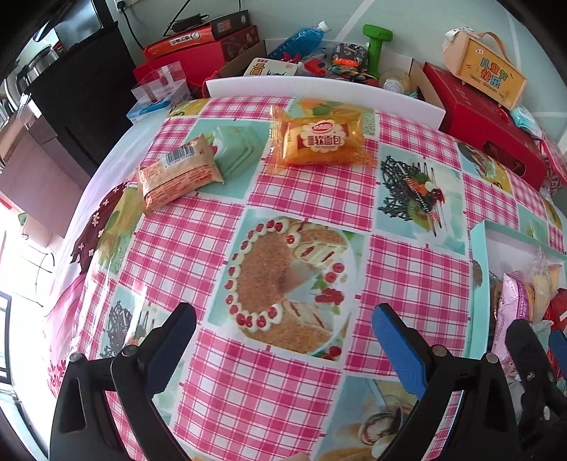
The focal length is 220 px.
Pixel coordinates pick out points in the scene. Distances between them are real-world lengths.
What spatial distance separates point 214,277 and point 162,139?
0.750 feet

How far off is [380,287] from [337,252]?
49mm

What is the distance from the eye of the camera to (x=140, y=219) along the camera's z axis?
0.735 ft

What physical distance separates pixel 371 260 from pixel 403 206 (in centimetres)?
7.5

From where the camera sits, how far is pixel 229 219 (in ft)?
0.695

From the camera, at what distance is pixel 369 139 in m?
0.228

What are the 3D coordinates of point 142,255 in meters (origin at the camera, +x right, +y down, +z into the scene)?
(-0.156, 0.012, 0.206)

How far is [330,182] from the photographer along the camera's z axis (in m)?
0.217

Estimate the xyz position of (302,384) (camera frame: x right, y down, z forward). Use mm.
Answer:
(15, 112, 147)

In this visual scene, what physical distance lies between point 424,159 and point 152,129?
1.406 ft

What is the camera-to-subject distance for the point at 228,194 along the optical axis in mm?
223

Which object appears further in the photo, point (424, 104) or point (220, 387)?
point (424, 104)

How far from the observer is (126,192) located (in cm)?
24.1

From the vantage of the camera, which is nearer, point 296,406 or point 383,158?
point 296,406

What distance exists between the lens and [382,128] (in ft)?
0.759

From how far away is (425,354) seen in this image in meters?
0.064

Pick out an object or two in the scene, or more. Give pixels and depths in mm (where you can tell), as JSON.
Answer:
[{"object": "tan pack", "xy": [177, 176], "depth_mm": 199}, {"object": "orange bread pack", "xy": [320, 140], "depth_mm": 183}, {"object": "box", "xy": [478, 245]}, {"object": "tablecloth", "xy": [198, 248], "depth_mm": 202}]
